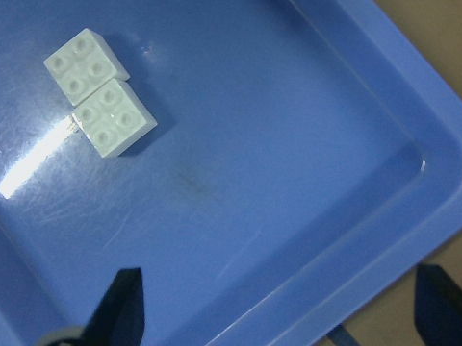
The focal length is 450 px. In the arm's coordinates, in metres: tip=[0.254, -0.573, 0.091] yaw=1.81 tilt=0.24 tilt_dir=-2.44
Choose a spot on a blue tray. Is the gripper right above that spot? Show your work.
Blue tray: at (311, 160)
Going straight down, the gripper lands at: (283, 239)
Error right in the image: about 0.017 m
Error up in the image: about 0.043 m
Image right, in the arm's axes = (cos(yaw), sin(yaw)) = (cos(1.81), sin(1.81)) = (-0.237, 0.972)
Image up, in the arm's axes = (-sin(yaw), cos(yaw)) = (-0.972, -0.237)
Move = error right * image right + error up * image up = 0.017 * (-0.237, 0.972) + 0.043 * (-0.972, -0.237) = (-0.046, 0.006) m
New position = tip + move = (0.254, -0.573) + (-0.046, 0.006) = (0.208, -0.567) m
Distance to move = sqrt((-0.046)^2 + 0.006^2) = 0.046 m
Lined up (within 0.02 m)? 0.046 >= 0.02, so no
